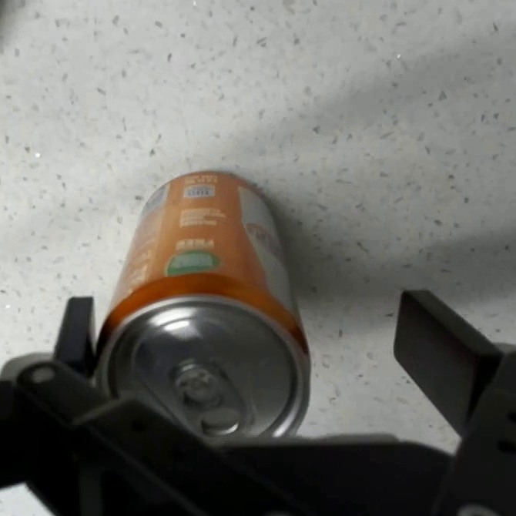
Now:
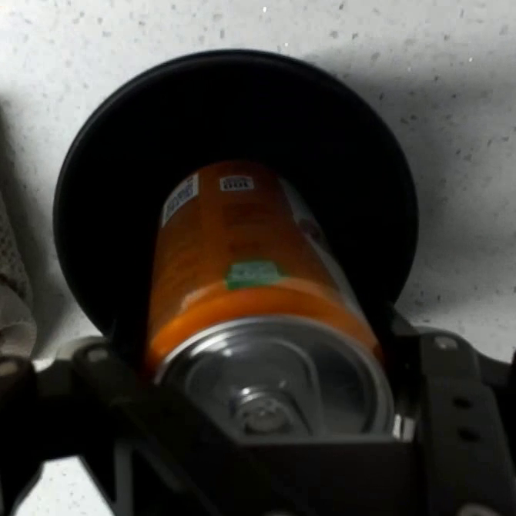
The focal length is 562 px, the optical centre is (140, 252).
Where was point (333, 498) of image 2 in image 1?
on the gripper
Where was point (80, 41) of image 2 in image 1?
out of view
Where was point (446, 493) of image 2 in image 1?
on the gripper
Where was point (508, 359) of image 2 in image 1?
out of view
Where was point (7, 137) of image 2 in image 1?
out of view
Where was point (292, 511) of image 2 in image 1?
on the gripper
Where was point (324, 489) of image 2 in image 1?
on the gripper
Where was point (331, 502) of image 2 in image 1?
on the gripper
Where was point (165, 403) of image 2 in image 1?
on the gripper
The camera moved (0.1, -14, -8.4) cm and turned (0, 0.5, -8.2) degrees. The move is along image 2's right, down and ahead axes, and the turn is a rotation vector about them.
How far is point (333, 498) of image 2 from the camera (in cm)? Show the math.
In image 1: it moves with the camera, so can't triangulate
Depth ≈ 8.2 cm
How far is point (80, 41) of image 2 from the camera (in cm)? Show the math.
In image 1: out of view, so can't triangulate
Depth ≈ 23.4 cm
